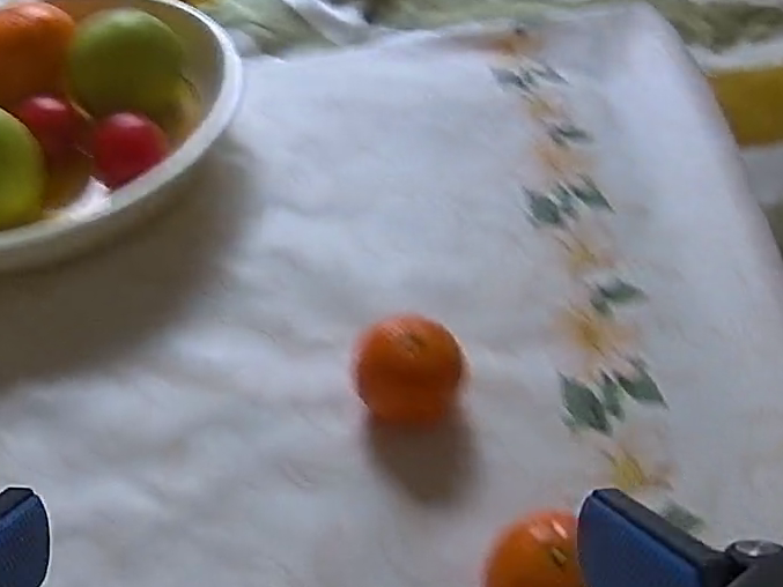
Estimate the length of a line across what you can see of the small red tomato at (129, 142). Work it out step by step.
True size ≈ 3.0 cm
Opposite edges: (95, 165), (157, 125)
Size in pixels = √((157 - 95)² + (165 - 125)²) = 74 px
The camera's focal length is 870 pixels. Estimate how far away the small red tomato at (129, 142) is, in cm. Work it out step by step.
Distance from the camera = focal length × true size / size in pixels = 870 × 3.0 / 74 = 35.3 cm
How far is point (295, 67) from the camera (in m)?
0.433
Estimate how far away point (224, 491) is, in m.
0.262
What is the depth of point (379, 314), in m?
0.308
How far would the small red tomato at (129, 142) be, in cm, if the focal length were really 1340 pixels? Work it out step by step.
Distance from the camera = focal length × true size / size in pixels = 1340 × 3.0 / 74 = 54.3 cm
